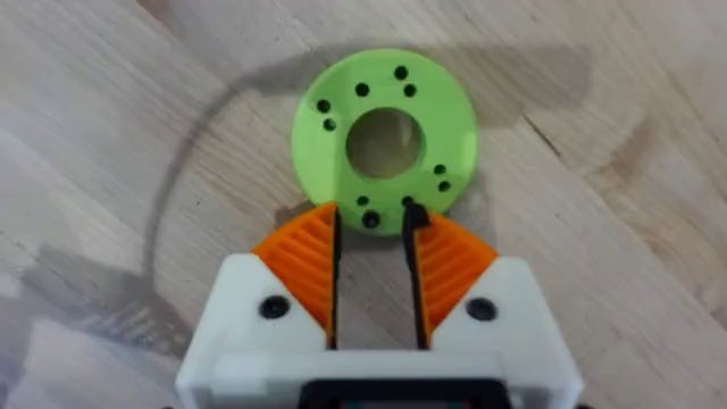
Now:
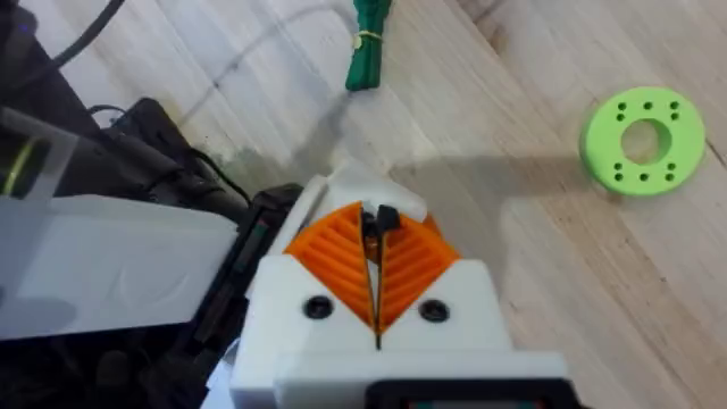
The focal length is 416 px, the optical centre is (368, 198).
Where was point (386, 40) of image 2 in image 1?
out of view
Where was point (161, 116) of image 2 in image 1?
out of view
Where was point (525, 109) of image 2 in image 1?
[236, 114]
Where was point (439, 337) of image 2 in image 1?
on the gripper
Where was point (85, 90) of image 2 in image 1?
out of view
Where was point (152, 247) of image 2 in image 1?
out of view
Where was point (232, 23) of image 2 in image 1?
out of view
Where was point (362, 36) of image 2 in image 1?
out of view
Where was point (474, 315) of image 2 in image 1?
on the gripper
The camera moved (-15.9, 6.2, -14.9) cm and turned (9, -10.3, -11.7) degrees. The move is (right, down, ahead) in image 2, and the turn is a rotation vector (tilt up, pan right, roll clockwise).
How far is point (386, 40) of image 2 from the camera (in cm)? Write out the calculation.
Match in image 1: out of view, so can't triangulate
Depth by eye ≈ 38.2 cm
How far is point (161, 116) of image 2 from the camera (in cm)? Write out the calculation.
Match in image 1: out of view, so can't triangulate
Depth by eye ≈ 41.7 cm
